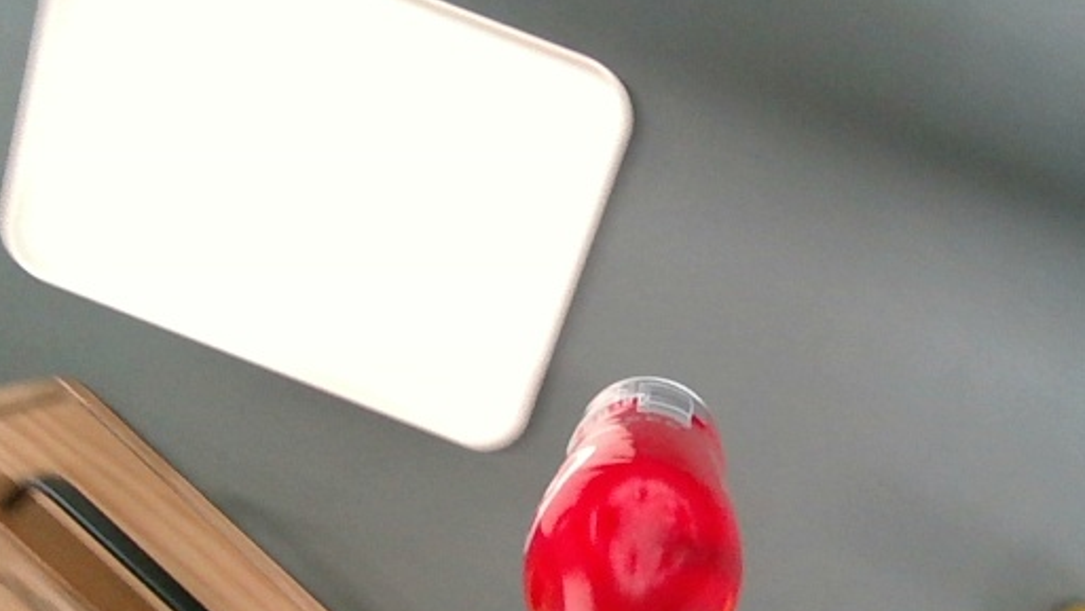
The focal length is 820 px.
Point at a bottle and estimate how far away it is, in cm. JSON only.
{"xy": [631, 527], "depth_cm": 15.4}
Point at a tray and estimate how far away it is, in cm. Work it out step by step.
Pixel: (297, 165)
Opposite edges: (28, 58), (580, 273)
Apparent size = √((580 − 28)² + (273 − 58)²) = 592 px
Actual size ≈ 39.0 cm
Depth = focal length × actual size / apparent size = 820 × 39.0 / 592 = 54.0 cm
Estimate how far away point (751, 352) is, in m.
0.540
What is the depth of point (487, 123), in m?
0.525
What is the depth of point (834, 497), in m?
0.553
